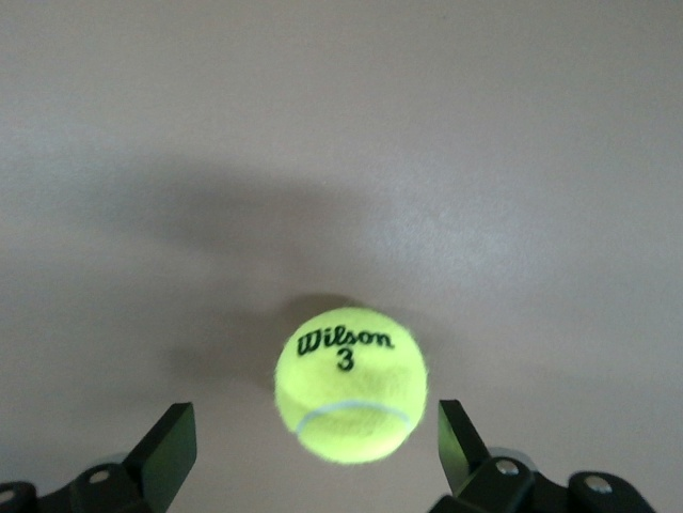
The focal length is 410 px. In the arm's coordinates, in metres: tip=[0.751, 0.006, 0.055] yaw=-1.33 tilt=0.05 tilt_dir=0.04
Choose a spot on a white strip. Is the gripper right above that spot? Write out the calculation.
White strip: at (354, 403)
Where the gripper would land: (317, 408)
Offset right in the picture ≈ 0.014 m
Offset up in the picture ≈ 0.004 m
Picture right, in the arm's axes = (cos(yaw), sin(yaw)) = (cos(-1.33), sin(-1.33)) = (0.238, -0.971)
Picture up, in the arm's axes = (-sin(yaw), cos(yaw)) = (0.971, 0.238)
Move = offset right × picture right + offset up × picture up = 0.014 × (0.238, -0.971) + 0.004 × (0.971, 0.238) = (0.007, -0.013) m
Goal = tip + move = (0.751, 0.006) + (0.007, -0.013) = (0.758, -0.007) m
Distance to move = √(0.007² + (-0.013)²) = 0.015 m
Lined up (within 0.02 m)? 0.015 < 0.02, so yes
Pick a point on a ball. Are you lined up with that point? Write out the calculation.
Ball: at (352, 369)
Where the gripper would land: (317, 408)
Offset right in the picture ≈ 0.014 m
Offset up in the picture ≈ 0.016 m
Picture right, in the arm's axes = (cos(yaw), sin(yaw)) = (cos(-1.33), sin(-1.33)) = (0.238, -0.971)
Picture up, in the arm's axes = (-sin(yaw), cos(yaw)) = (0.971, 0.238)
Move = offset right × picture right + offset up × picture up = 0.014 × (0.238, -0.971) + 0.016 × (0.971, 0.238) = (0.019, -0.010) m
Goal = tip + move = (0.751, 0.006) + (0.019, -0.010) = (0.770, -0.004) m
Distance to move = √(0.019² + (-0.010)²) = 0.021 m
Lined up (within 0.02 m)? 0.021 ≥ 0.02, so no
